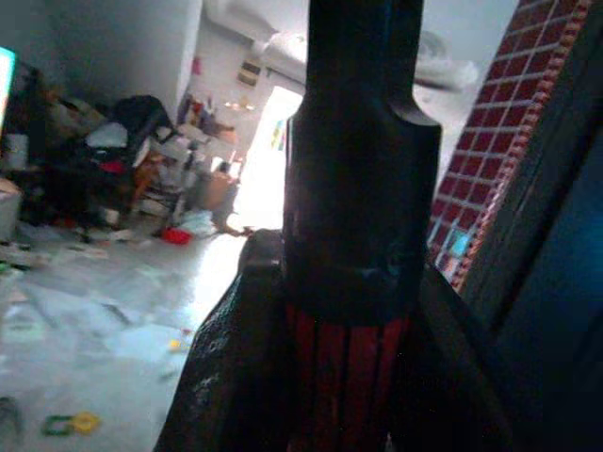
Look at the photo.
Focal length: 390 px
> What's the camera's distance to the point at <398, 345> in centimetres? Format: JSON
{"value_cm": 6.1}
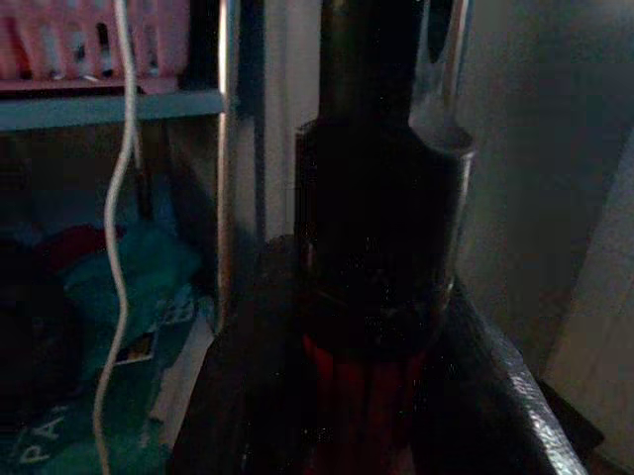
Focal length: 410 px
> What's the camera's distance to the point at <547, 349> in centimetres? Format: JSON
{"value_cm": 86.3}
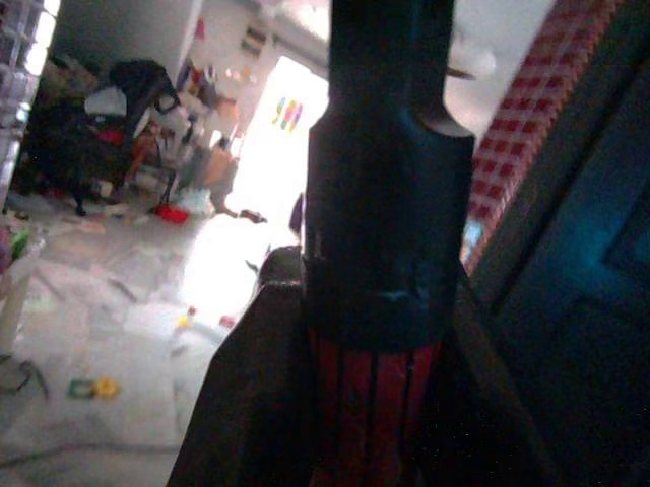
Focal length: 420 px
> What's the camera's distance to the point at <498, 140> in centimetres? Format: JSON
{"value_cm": 85.5}
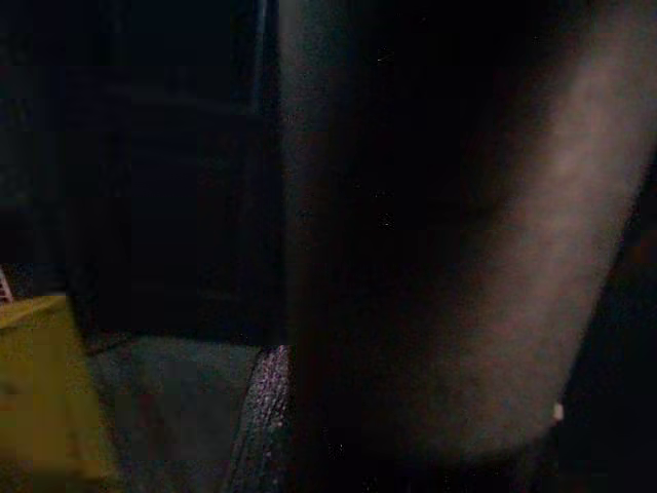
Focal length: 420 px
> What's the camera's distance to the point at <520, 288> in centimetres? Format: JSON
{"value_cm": 5.1}
